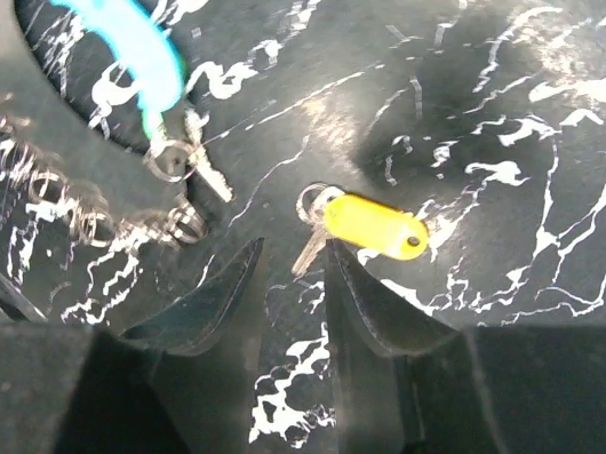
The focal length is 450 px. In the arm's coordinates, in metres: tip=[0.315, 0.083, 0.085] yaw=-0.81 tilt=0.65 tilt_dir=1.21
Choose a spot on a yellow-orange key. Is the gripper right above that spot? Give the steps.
Yellow-orange key: pixel (356, 220)
Going straight down, the gripper lands at: (341, 192)
Gap right in the picture ~ 0.009 m
Gap up in the picture ~ -0.011 m
Picture right, in the arm's axes = (cos(yaw), sin(yaw)) = (cos(-0.81), sin(-0.81)) = (0.689, -0.724)
Picture up, in the arm's axes = (-sin(yaw), cos(yaw)) = (0.724, 0.689)
Move = gap right * picture right + gap up * picture up = 0.009 * (0.689, -0.724) + (-0.011) * (0.724, 0.689) = (-0.002, -0.014) m
Goal = tip + move = (0.315, 0.083) + (-0.002, -0.014) = (0.313, 0.069) m
Length of the move = sqrt((-0.002)**2 + (-0.014)**2) = 0.014 m
Lined up (within 0.02 m)? 0.014 < 0.02, so yes
